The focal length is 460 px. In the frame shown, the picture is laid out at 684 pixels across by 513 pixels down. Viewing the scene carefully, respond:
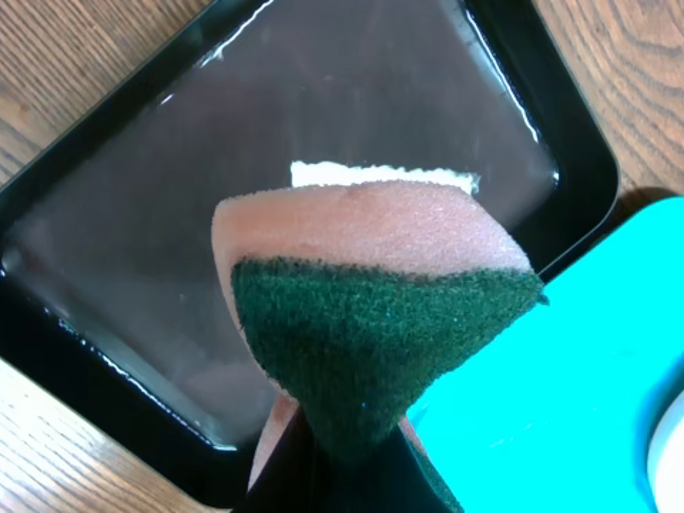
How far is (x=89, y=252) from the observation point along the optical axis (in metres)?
0.224

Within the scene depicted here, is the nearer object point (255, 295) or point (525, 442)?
point (255, 295)

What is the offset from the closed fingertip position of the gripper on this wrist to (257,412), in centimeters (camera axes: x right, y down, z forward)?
(-4.8, 5.7, 17.3)

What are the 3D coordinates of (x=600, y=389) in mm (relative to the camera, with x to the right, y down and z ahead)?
(176, 91, 313)

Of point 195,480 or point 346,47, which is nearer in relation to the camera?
point 346,47

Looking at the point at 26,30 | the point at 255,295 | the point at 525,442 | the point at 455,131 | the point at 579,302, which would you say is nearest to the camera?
the point at 255,295

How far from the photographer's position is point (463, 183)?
0.825 ft

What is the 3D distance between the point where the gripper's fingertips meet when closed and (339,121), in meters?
0.168

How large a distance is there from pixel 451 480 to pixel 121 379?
220mm

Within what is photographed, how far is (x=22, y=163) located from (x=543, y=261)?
10.03 inches

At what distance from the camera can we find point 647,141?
270 mm

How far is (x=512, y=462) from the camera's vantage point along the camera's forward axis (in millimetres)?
316

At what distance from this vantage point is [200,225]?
0.231 m

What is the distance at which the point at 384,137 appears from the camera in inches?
9.31

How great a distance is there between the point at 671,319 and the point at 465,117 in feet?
0.675

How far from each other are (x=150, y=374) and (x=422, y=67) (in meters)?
0.213

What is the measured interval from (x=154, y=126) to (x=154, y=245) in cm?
5.8

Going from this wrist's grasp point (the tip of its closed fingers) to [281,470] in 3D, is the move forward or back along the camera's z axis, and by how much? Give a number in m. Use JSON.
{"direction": "back", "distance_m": 0.031}

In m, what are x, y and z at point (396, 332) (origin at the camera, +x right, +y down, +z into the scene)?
(0.009, 0.013, 0.077)

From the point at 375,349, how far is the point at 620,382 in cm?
31.0

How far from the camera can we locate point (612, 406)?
320mm

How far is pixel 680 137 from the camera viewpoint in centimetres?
27.4

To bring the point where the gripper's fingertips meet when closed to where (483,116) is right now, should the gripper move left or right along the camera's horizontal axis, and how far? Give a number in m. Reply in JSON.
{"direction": "right", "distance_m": 0.076}

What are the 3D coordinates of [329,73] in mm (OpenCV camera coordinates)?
(-6, -88, 222)

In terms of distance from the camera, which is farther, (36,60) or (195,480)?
(195,480)

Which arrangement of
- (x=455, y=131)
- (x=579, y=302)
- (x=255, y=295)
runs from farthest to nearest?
(x=579, y=302) > (x=455, y=131) > (x=255, y=295)

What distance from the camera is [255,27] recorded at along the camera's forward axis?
0.210 metres
